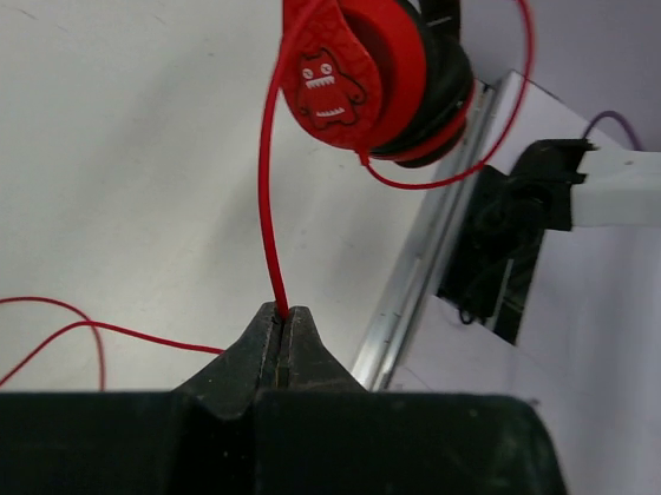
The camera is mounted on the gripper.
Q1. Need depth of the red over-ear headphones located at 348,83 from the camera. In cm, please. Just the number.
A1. 23.6

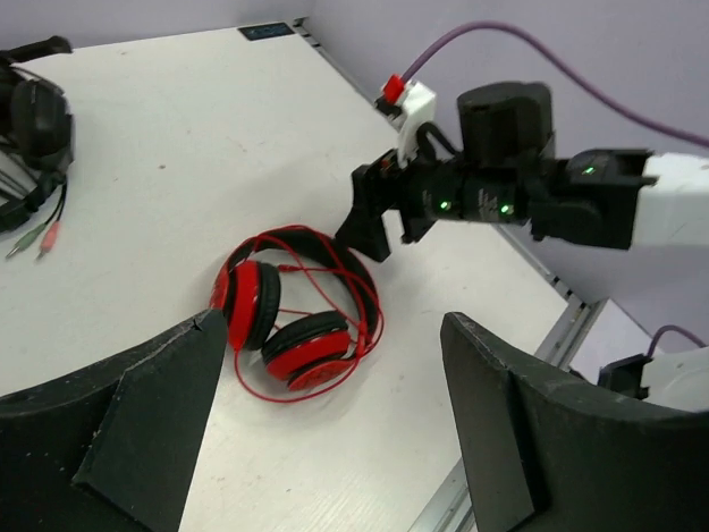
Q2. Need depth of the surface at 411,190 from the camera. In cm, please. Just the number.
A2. 43.4

